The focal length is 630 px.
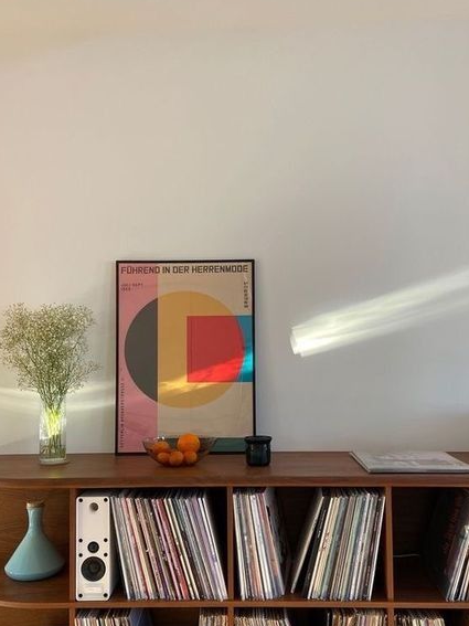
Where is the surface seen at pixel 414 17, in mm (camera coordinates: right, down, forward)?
(601, -985, 2152)

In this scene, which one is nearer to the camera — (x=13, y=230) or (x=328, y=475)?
(x=328, y=475)

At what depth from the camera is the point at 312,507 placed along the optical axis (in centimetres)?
177

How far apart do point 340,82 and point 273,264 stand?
66 centimetres

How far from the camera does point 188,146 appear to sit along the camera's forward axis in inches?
85.0

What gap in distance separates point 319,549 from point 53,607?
738 millimetres

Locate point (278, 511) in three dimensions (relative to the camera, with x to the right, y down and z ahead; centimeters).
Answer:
(13, 60, 186)

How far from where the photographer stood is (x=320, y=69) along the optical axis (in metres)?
2.17

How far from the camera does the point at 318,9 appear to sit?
2.09 meters

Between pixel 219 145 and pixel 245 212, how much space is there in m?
0.25

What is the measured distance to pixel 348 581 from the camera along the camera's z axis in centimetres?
168

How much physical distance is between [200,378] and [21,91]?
3.78ft

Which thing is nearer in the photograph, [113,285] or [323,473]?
[323,473]

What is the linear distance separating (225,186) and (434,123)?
0.73m

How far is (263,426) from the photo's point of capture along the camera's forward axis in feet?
6.82

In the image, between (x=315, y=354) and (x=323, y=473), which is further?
(x=315, y=354)

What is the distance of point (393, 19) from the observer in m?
2.16

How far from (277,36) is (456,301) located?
108cm

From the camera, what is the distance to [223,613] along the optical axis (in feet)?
5.62

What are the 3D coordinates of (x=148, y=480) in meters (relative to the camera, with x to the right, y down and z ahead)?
(-0.23, 0.45, 1.67)

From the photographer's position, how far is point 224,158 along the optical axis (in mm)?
2156
